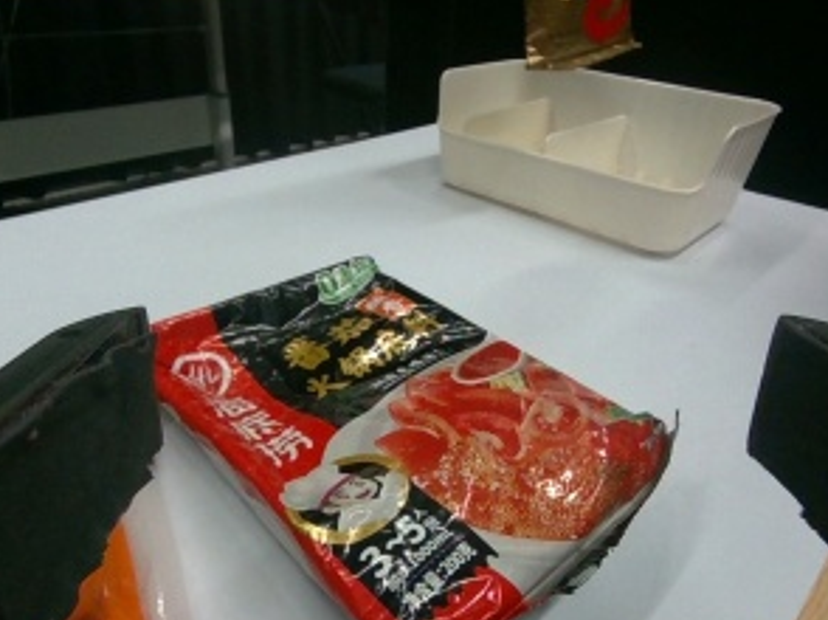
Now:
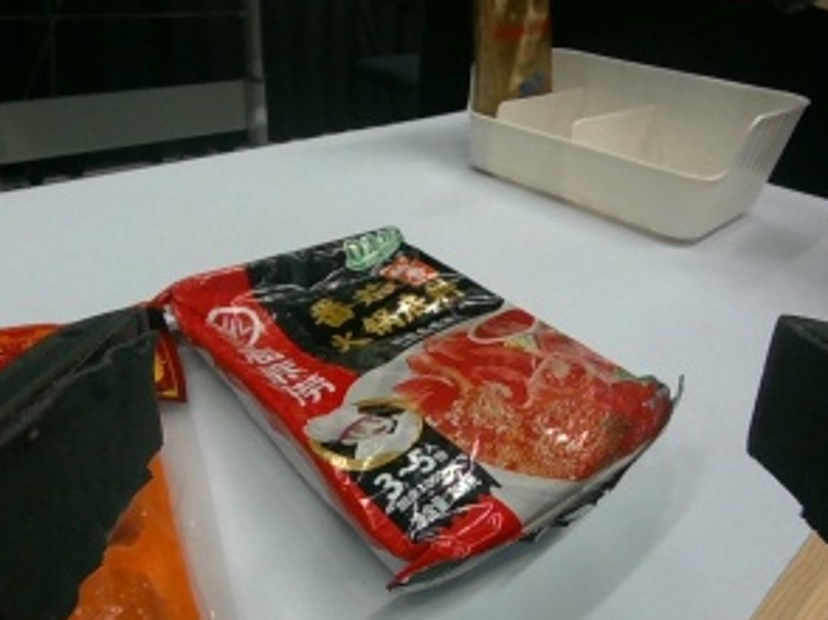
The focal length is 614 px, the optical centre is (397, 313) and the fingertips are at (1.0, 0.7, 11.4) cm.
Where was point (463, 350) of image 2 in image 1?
[447, 394]
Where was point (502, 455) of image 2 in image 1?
[497, 517]
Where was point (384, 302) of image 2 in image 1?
[361, 340]
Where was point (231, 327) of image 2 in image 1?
[198, 376]
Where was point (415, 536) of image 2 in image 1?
out of view
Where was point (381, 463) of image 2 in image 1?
[367, 535]
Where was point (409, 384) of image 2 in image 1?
[392, 437]
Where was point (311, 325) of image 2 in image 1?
[284, 369]
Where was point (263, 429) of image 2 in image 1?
[237, 492]
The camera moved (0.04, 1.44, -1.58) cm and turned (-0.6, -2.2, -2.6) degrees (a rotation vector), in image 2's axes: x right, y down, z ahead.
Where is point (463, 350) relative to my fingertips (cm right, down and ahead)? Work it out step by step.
In image 1: (447, 394)
Lens distortion: small
With the camera's turn undone = (447, 394) rotated by (0.6, 2.2, 2.6) degrees = (467, 390)
Parallax in y = 390 − 350 = 40 px
Pixels from centre = 390 − 313 = 77 px
Depth = (focal length × move down − pixels from centre × move ahead) / parallax = (614 × 1.44 − 77 × (-1.58)) / 40 = (884.16 − (-121.66)) / 40 = 1005.82 / 40 = 25.1 cm
Right of the camera = (x − centre x) × depth / focal length = (463 − 397) × 25.1 / 614 = 2.7 cm
Down from the camera = (y − centre y) × depth / focal length = (350 − 313) × 25.1 / 614 = 1.5 cm
From the fingertips = (right, down, depth) − fingertips = (2.7, 1.5, 25.1) − (1.0, 0.7, 11.4) = (1.7, 0.8, 13.7) cm
If I closed now, would that point be between the fingertips? no
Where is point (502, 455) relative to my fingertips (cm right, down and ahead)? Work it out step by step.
In image 1: (497, 517)
Lens distortion: small
With the camera's turn undone = (497, 517) rotated by (0.6, 2.2, 2.6) degrees = (512, 516)
Parallax in y = 516 − 455 = 61 px
Pixels from centre = 516 − 313 = 203 px
Depth = (focal length × move down − pixels from centre × move ahead) / parallax = (614 × 1.44 − 203 × (-1.58)) / 61 = (884.16 − (-320.74)) / 61 = 1204.9 / 61 = 19.8 cm
Right of the camera = (x − centre x) × depth / focal length = (502 − 397) × 19.8 / 614 = 3.4 cm
Down from the camera = (y − centre y) × depth / focal length = (455 − 313) × 19.8 / 614 = 4.6 cm
From the fingertips = (right, down, depth) − fingertips = (3.4, 4.6, 19.8) − (1.0, 0.7, 11.4) = (2.4, 3.9, 8.4) cm
If I closed now, would that point be between the fingertips? no
